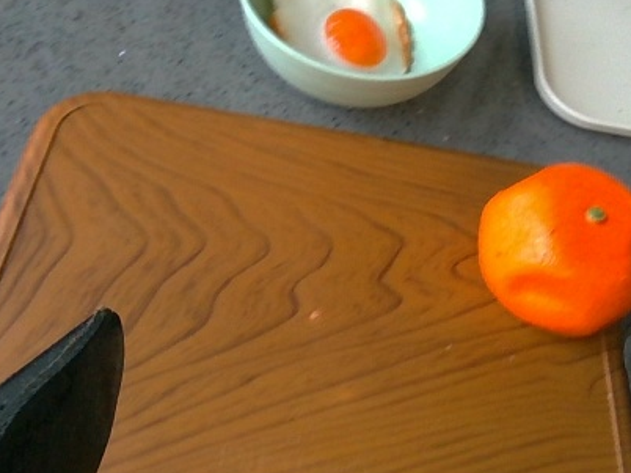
From the jaws, the orange located at column 567, row 238 is off to the right as seen in the photo.
To place the orange located at column 567, row 238 at the wooden board located at column 336, row 404, the robot would have to move it horizontally to the left in the image.
In this shot, the vertical image direction of the wooden board located at column 336, row 404 with respect to the orange located at column 567, row 238 is down.
